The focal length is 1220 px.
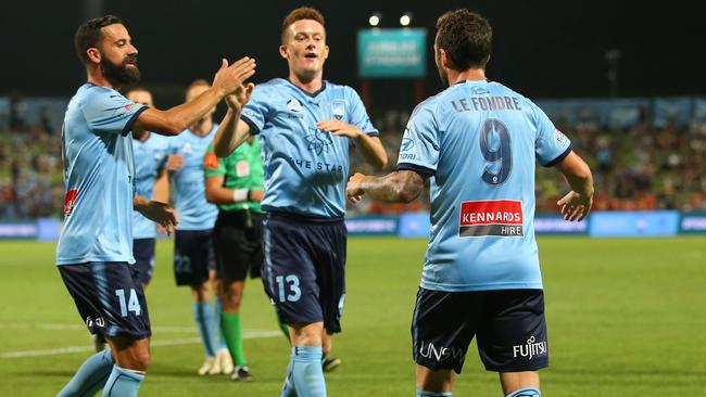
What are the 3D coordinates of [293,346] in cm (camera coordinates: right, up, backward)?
(-37, -92, -757)

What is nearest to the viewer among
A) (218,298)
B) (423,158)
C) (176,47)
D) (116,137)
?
(423,158)

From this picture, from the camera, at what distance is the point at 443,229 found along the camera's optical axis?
5.88 metres

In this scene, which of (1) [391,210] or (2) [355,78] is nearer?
(1) [391,210]

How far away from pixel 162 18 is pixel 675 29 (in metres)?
24.4

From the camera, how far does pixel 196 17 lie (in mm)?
54531

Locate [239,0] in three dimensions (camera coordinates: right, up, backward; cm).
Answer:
(-515, 899, -5512)

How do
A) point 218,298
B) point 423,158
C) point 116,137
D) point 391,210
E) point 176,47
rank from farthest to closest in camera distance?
point 176,47 → point 391,210 → point 218,298 → point 116,137 → point 423,158

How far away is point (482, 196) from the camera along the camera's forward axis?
19.0 ft

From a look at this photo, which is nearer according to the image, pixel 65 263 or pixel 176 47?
pixel 65 263

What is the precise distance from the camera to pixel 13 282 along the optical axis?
22.3 metres

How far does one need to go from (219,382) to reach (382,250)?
21338mm

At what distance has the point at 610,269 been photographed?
23641 millimetres

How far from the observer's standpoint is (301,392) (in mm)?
7422

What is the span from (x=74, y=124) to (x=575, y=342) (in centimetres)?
764

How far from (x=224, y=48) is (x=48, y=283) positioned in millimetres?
32641

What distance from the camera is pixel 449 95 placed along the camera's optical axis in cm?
582

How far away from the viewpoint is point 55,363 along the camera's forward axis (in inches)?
458

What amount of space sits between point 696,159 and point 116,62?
45565 millimetres

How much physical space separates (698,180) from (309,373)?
133 ft

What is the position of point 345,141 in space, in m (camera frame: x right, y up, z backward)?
(-0.05, 0.38, -8.05)

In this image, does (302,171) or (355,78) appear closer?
(302,171)

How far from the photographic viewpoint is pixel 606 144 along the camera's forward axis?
2064 inches
